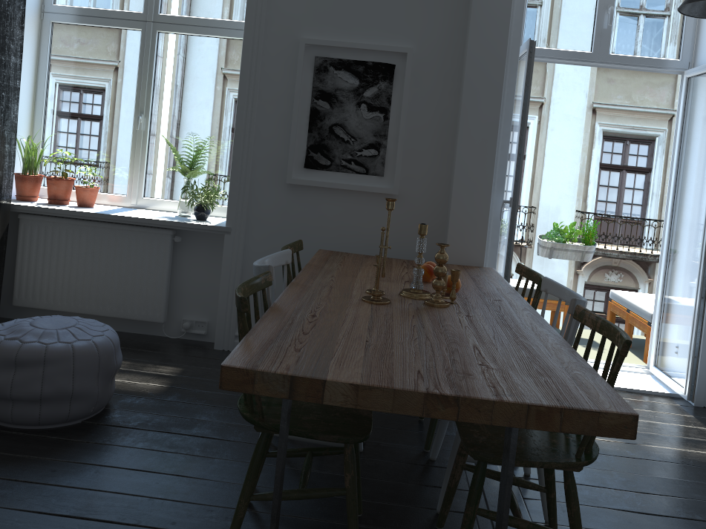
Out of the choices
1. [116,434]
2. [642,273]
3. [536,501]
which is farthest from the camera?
[642,273]

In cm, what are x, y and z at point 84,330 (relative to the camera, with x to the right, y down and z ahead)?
(-121, 29, 300)

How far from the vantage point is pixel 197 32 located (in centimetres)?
435

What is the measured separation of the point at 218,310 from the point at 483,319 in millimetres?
2106

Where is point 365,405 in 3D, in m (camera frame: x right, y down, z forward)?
(0.03, 0.34, 1.65)

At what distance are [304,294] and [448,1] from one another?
2215mm

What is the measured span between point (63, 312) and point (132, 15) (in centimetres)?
206

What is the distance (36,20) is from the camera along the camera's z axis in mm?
4356

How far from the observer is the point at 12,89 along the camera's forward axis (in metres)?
3.87

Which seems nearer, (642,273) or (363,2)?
(363,2)

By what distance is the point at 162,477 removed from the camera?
2561 mm

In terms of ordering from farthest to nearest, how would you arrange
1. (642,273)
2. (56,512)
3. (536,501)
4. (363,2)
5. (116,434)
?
(642,273) > (363,2) > (116,434) > (536,501) > (56,512)

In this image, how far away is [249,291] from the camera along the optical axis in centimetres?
221

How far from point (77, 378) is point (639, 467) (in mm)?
2516

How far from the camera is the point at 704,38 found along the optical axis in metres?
4.07

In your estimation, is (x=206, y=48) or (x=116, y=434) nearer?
(x=116, y=434)

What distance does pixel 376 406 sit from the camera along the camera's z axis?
1.65 m

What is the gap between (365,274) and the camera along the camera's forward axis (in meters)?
3.19

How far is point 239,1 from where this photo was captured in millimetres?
4313

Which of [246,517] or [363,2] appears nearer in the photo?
[246,517]

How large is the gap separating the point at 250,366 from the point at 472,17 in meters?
2.70

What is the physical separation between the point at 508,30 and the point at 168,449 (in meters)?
2.77

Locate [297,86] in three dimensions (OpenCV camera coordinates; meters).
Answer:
(-0.34, -1.08, 3.87)
